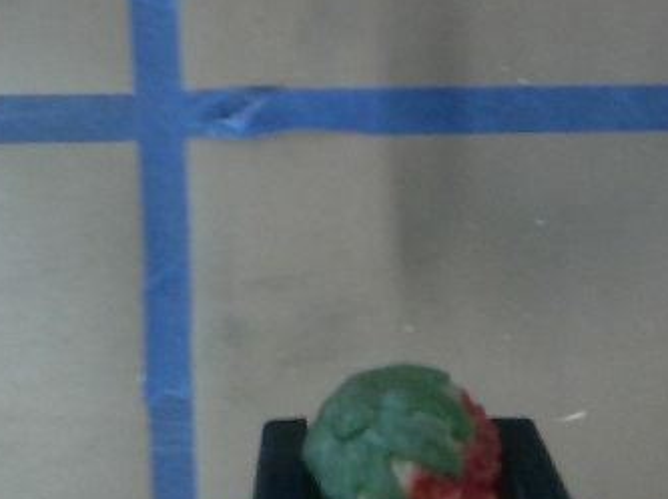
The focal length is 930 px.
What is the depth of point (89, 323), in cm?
20.0
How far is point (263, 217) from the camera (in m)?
0.198
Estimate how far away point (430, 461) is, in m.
0.128
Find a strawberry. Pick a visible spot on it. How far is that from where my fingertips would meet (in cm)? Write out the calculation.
Where the fingertips would meet: at (398, 478), depth ≈ 16.0 cm
Strawberry: at (402, 449), depth ≈ 12.9 cm
Forward = object depth - fingertip depth = 12.9 - 16.0 = -3.1 cm
Right of the fingertips ≈ -0.2 cm
Down from the fingertips ≈ -1.5 cm
Straight-line distance = √(forward² + right² + down²) = √((-3.1)² + (-0.2)² + (-1.5)²) = 3.4 cm
